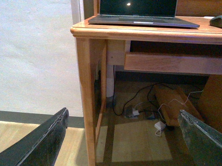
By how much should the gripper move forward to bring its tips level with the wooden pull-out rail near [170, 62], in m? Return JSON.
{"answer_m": 0.261}
